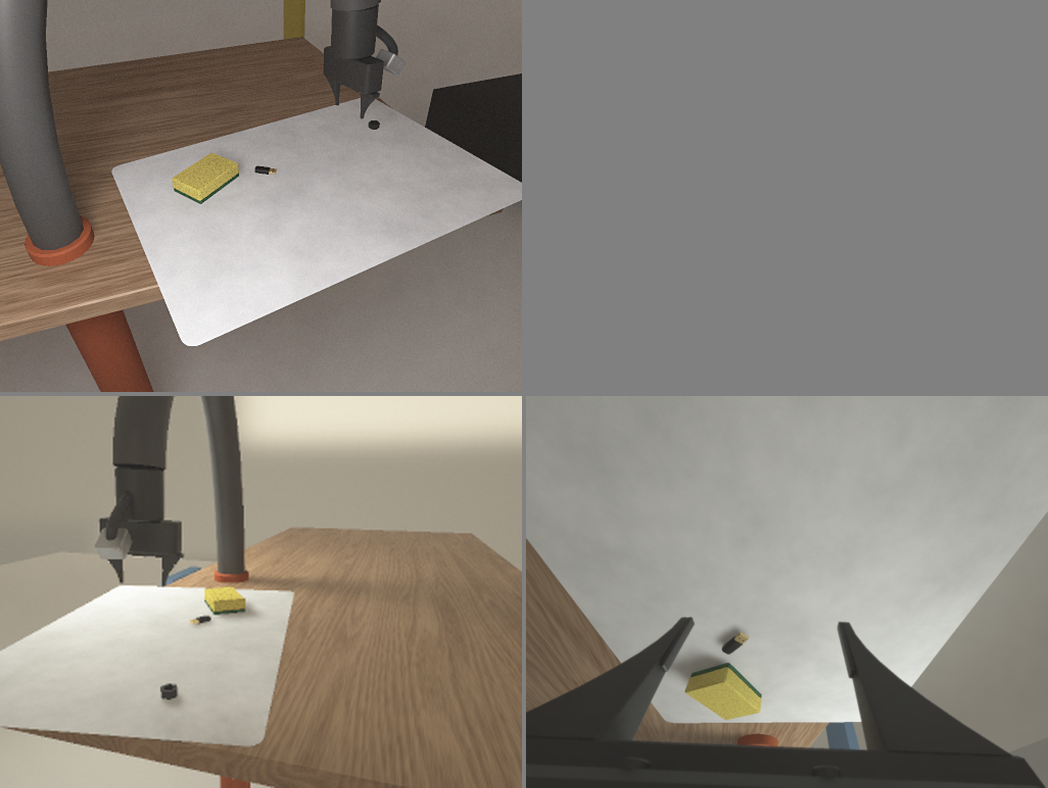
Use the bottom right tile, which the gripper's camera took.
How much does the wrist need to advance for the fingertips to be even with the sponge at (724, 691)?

Along where the gripper points, the separation between its tips and the sponge at (724, 691) is 2.8 inches.

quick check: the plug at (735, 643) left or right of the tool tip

Measured against the claw, the plug at (735, 643) lies left.

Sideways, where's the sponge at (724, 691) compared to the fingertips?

The side offset from the fingertips to the sponge at (724, 691) works out to 2.9 inches to the left.

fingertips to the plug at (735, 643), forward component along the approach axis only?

Projected onto the approach axis, the distance from the fingertips to the plug at (735, 643) comes to 3.5 inches.

